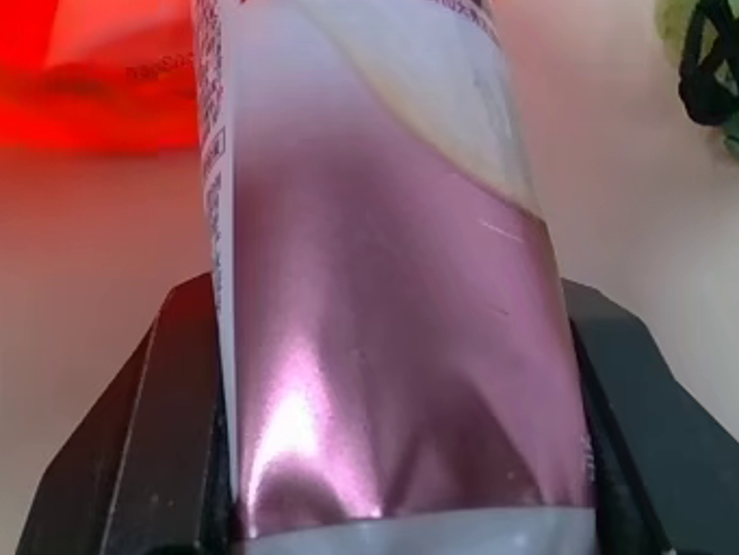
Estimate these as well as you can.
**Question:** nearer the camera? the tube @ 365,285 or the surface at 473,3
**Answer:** tube @ 365,285

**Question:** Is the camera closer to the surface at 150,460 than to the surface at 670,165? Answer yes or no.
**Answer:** yes

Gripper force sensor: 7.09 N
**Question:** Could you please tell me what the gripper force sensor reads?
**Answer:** 7.09 N

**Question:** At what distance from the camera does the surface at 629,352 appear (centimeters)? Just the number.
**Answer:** 7

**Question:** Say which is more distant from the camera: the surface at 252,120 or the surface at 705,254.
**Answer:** surface at 705,254

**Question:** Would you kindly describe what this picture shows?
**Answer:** A shiny pink and white tube-like package is seen up close between dark gripper fingers above a pale surface, with something bright red at the upper left and something green and black at the upper right.

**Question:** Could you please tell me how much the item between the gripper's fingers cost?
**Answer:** I can't tell its price from the photo.

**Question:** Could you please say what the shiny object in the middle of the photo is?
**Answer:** It looks like a tube-shaped package with a shiny pink and white surface.

